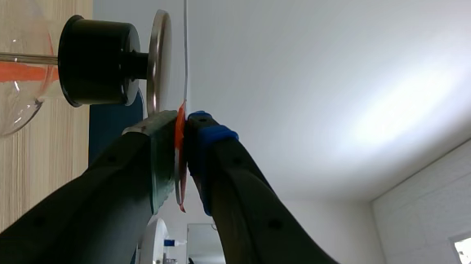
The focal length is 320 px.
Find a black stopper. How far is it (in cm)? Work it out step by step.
Pixel: (101, 64)
Opposite edges: (58, 61), (147, 61)
Size in the image = 147 - 58 = 89 px
Physical size ≈ 3.4 cm
Distance = focal length × physical size / size in the image = 320 × 3.4 / 89 = 12.2 cm
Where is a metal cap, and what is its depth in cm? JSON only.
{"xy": [159, 52], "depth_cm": 12.6}
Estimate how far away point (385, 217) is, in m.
2.55
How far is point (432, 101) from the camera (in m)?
1.56
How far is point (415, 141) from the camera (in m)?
1.89
